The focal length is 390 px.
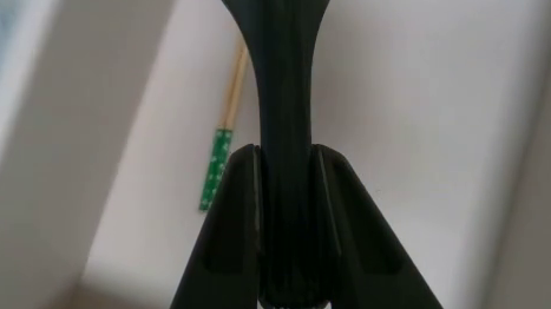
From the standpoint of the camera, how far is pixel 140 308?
1.109ft

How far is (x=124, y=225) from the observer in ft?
1.130

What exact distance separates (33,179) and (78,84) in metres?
0.073

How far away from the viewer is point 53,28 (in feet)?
0.765

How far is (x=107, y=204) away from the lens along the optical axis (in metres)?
0.347

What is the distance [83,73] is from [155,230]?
0.488 feet

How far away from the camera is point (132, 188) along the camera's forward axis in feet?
1.139

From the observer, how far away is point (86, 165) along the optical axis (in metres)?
0.304

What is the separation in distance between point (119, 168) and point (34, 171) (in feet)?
0.330

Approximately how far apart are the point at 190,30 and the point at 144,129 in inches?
4.04

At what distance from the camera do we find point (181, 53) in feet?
1.177

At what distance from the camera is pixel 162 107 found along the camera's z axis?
0.354 meters

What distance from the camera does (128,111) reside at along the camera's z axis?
13.32 inches

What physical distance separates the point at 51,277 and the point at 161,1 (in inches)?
9.91

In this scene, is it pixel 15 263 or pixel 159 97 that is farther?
pixel 159 97

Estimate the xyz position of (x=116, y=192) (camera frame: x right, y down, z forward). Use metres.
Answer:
(-0.148, 0.036, 0.347)

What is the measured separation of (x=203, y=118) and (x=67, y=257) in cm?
16.7

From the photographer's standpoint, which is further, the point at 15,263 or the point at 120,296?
the point at 120,296

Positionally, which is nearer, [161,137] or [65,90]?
[65,90]

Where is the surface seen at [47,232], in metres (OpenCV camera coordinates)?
(-0.172, 0.059, 0.278)

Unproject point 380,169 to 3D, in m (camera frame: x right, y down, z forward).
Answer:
(0.085, 0.013, 0.318)
